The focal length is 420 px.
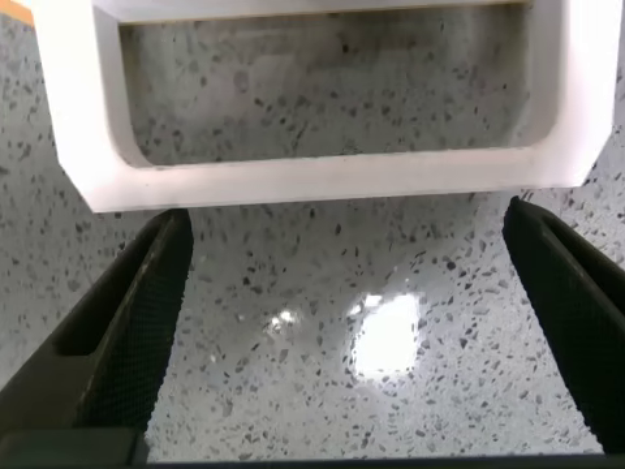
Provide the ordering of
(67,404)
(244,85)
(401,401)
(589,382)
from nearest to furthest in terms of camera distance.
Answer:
(67,404) → (589,382) → (244,85) → (401,401)

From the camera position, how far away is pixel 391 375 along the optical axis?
16.5 cm

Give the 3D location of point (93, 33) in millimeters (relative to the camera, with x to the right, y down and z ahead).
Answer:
(-56, -52, 108)

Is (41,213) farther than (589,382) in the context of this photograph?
Yes

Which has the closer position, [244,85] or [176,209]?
[176,209]

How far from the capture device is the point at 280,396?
6.55 inches

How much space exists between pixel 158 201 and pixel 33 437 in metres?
0.07

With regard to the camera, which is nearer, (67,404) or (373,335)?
(67,404)

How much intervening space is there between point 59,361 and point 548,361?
168 millimetres

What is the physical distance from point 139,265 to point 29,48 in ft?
0.35

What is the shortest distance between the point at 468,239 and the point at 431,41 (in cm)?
7.1

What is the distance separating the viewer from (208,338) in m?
0.16

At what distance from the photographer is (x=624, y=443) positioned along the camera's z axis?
2.87 inches

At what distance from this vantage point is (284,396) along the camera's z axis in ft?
0.55

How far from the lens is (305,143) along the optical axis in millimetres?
149

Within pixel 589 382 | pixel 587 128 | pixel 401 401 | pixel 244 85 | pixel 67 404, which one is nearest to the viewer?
pixel 67 404

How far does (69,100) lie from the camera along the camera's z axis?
4.35 inches

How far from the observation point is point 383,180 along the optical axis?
11.4 cm

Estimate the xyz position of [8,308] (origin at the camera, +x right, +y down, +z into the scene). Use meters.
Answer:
(-0.116, 0.028, 0.159)

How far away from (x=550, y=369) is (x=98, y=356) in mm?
164

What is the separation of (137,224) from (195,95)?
51 millimetres

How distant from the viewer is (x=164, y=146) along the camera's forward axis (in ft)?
0.49

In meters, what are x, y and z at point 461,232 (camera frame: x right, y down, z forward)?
(0.055, -0.001, 0.155)
